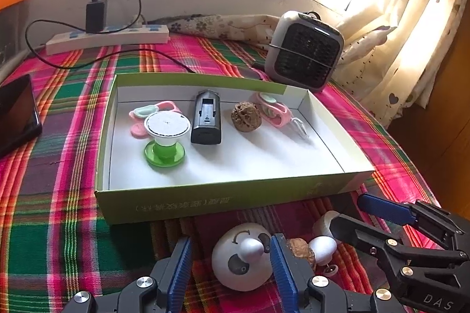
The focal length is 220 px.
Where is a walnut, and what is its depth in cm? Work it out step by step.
Location: (245, 116)
Edges: (232, 121), (259, 112)
Span in the image = √((259 - 232)² + (121 - 112)²) = 28 px
Real span ≈ 2.8 cm
Distance = focal length × real span / span in the image = 220 × 2.8 / 28 = 22.0 cm
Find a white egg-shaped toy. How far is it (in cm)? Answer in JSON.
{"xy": [241, 267], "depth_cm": 11.7}
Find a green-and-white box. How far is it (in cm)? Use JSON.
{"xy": [267, 166], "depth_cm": 19.9}
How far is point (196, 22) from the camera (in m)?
0.399
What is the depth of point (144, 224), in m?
0.135
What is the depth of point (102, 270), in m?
0.108
